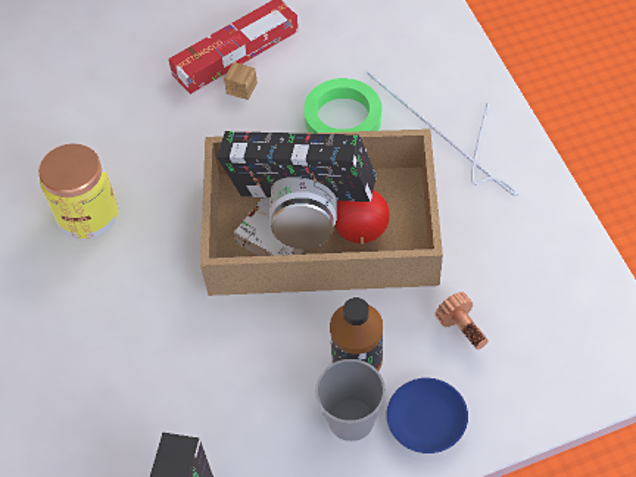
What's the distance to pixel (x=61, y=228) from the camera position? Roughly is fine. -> Close to 1.5 meters.
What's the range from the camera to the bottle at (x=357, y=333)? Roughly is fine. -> 1.2 meters from the camera.
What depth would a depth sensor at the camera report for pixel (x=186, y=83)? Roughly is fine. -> 1.6 meters or so.
